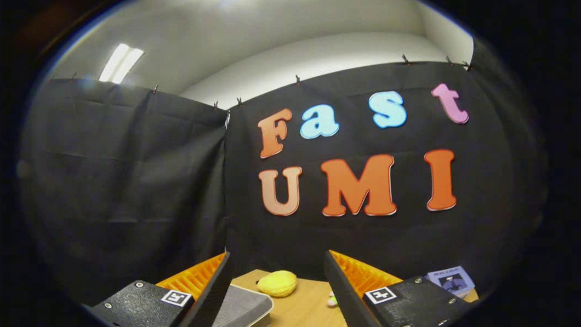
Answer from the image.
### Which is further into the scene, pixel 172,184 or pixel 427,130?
pixel 172,184

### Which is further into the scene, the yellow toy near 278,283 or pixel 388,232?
pixel 388,232

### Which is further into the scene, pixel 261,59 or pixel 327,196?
pixel 261,59

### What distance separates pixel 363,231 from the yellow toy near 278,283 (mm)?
469

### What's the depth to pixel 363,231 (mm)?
749

